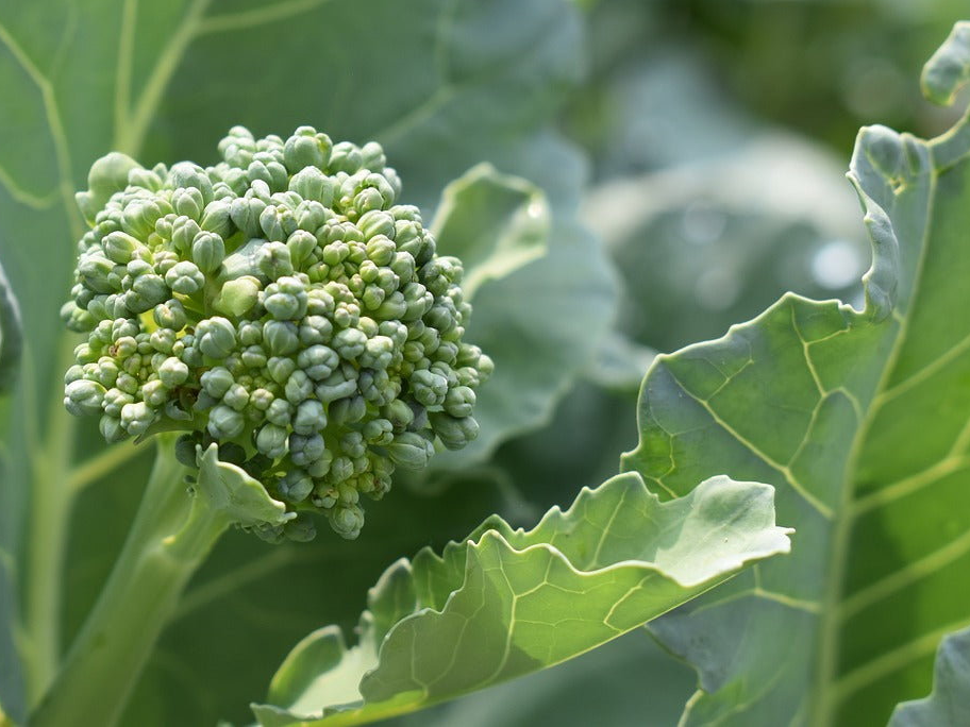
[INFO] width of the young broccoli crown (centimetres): 6
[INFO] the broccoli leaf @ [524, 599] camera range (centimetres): 27
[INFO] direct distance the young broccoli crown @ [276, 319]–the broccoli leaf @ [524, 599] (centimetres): 5
